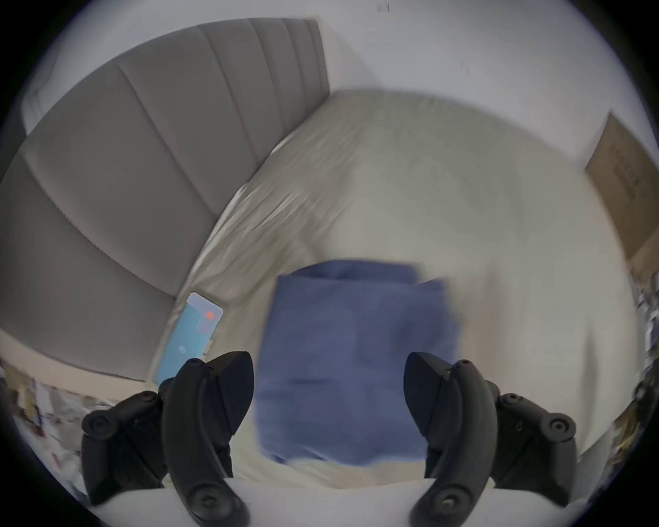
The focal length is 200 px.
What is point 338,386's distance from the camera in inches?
7.12

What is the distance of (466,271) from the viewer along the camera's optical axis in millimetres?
227

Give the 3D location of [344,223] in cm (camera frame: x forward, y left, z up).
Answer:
(28.2, -2.2, 5.9)

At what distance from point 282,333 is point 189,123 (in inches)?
12.83

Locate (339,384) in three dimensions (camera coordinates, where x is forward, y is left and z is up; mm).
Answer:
(182, -11, -126)

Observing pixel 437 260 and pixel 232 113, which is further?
pixel 232 113

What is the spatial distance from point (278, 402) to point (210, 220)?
0.994ft

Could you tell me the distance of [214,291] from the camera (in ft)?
0.833

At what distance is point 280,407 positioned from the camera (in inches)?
6.77

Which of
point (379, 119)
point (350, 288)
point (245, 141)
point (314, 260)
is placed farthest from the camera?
point (379, 119)

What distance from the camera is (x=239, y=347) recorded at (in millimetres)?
212

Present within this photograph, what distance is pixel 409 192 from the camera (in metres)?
0.299

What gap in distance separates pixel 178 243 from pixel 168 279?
58 mm

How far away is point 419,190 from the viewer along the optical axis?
0.300 meters

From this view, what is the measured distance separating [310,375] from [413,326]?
0.124 m

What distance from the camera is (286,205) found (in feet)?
1.032

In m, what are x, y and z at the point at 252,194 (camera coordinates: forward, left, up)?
(0.345, 0.147, 0.133)

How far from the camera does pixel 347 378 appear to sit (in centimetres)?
18.4

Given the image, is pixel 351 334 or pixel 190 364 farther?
pixel 351 334

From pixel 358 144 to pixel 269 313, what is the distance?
1.264 ft

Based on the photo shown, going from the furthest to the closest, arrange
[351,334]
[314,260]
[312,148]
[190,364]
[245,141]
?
[312,148] > [245,141] > [314,260] > [351,334] > [190,364]

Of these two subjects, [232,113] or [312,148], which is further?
[312,148]

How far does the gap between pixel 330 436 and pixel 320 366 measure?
0.265ft
